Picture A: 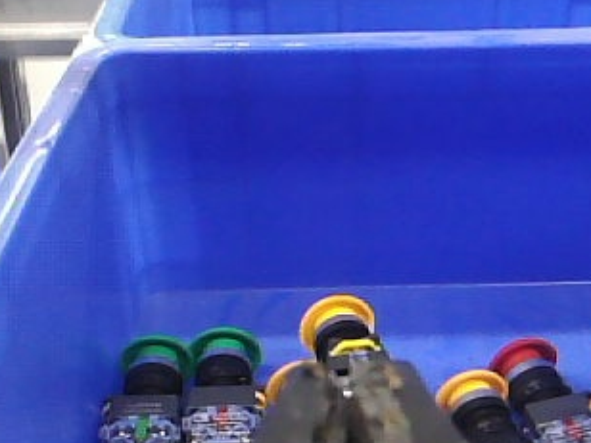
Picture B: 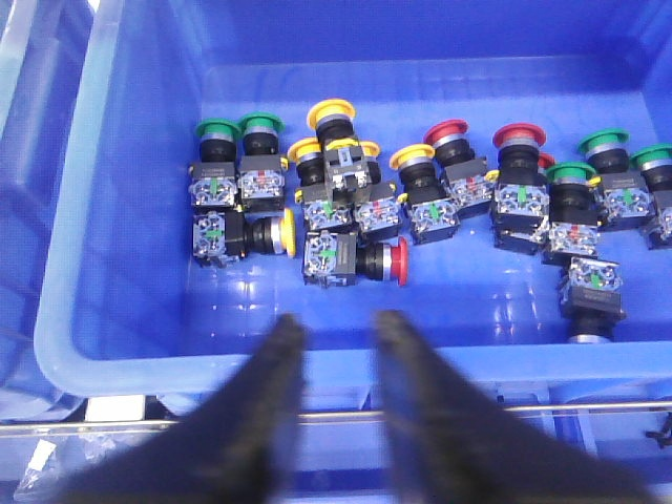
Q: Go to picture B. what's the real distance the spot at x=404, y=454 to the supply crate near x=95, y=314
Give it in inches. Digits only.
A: 8.1
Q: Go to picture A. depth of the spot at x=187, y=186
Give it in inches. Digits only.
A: 21.4
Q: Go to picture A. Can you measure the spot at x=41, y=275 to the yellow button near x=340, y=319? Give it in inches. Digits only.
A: 5.8
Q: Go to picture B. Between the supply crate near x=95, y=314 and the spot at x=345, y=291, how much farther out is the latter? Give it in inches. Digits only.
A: 5.7
